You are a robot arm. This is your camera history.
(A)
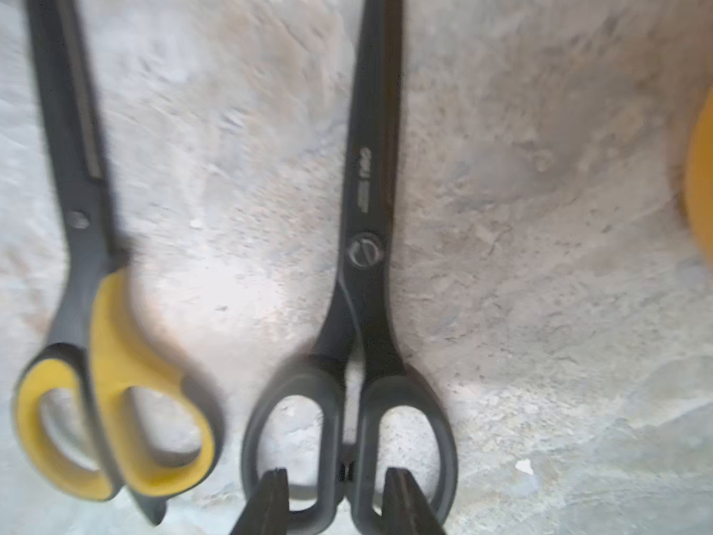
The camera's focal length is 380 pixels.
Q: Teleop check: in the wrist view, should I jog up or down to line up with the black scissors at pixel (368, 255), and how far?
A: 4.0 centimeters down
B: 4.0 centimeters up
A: B
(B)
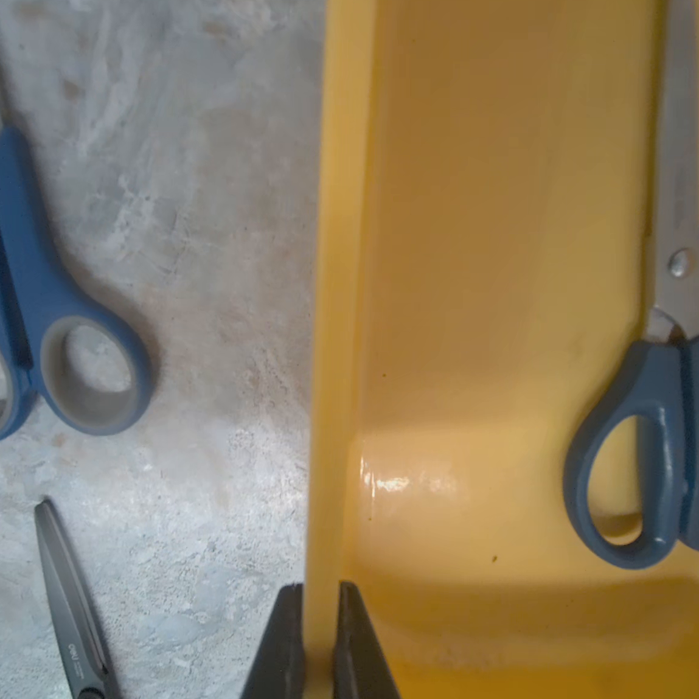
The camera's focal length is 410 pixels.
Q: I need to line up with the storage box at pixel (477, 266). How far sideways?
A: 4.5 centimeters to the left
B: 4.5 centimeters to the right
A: B
